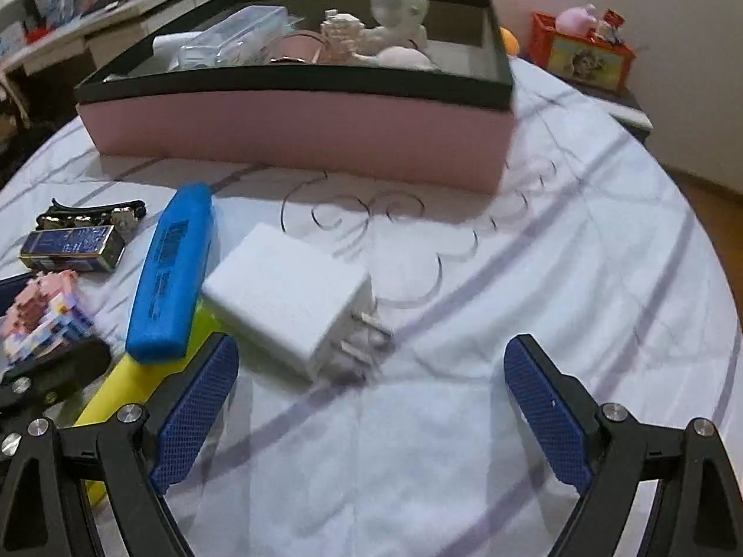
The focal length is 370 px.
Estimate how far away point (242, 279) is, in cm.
11.9
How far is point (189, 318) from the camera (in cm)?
10.3
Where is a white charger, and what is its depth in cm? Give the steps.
Position in the image: (279, 292)
Edge pixels: (271, 353), (328, 255)
Size in pixels = √((328 - 271)² + (353 - 255)²) = 113 px
True size ≈ 3.8 cm
Distance from the camera = focal length · true size / size in pixels = 370 · 3.8 / 113 = 12.4 cm
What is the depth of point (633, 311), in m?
0.12
